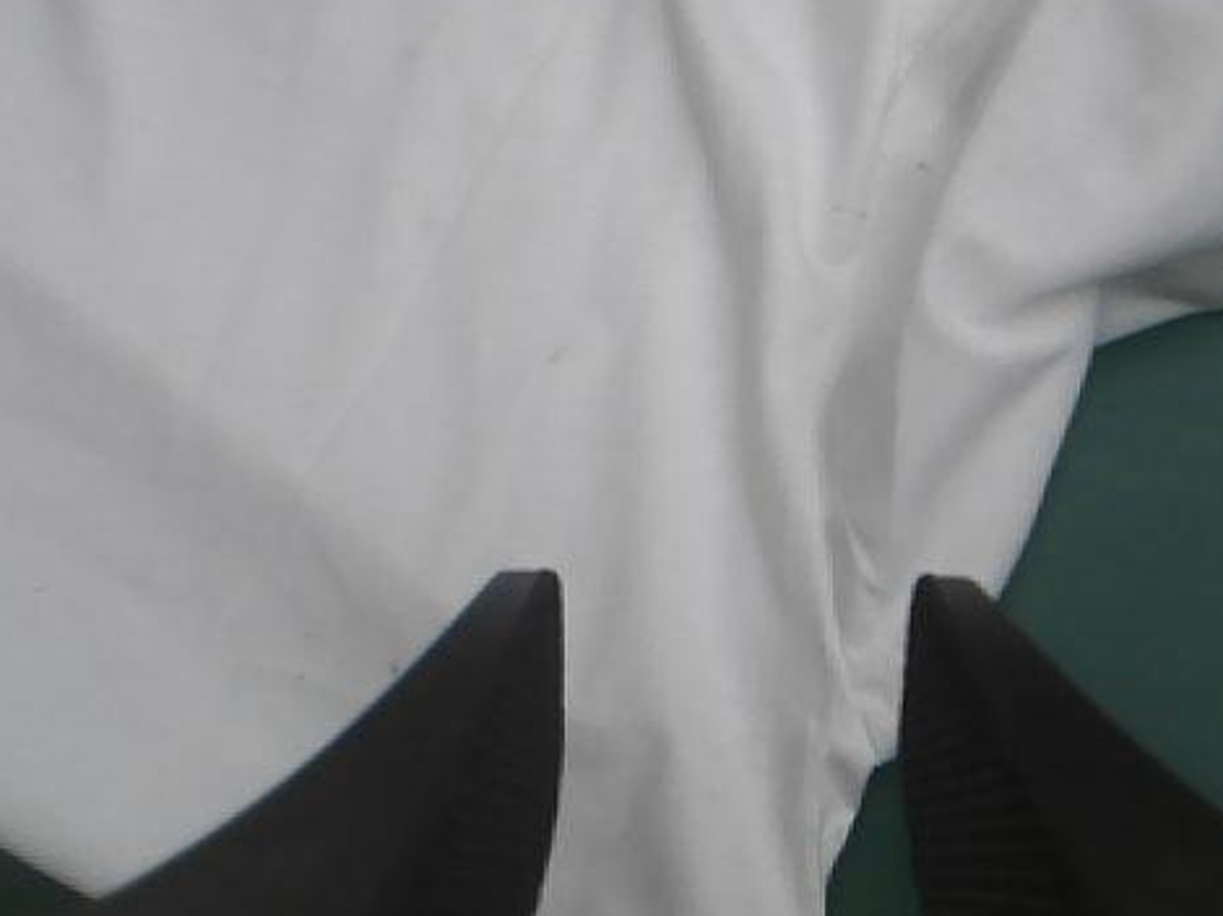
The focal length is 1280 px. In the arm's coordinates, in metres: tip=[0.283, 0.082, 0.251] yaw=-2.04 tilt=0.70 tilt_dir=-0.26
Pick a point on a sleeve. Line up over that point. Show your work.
Sleeve: at (1190, 105)
Where the gripper would land: (846, 714)
Gap right in the image ≈ 0.076 m
Gap up in the image ≈ 0.124 m
Image right, in the arm's axes = (cos(yaw), sin(yaw)) = (cos(-2.04), sin(-2.04)) = (-0.452, -0.892)
Image up, in the arm's axes = (-sin(yaw), cos(yaw)) = (0.892, -0.452)
Move = gap right × image right + gap up × image up = 0.076 × (-0.452, -0.892) + 0.124 × (0.892, -0.452) = (0.076, -0.124) m
Goal = tip + move = (0.283, 0.082) + (0.076, -0.124) = (0.359, -0.042) m
Distance to move = √(0.076² + (-0.124)²) = 0.145 m
Lined up to begin with (within 0.02 m)? 0.145 ≥ 0.02, so no
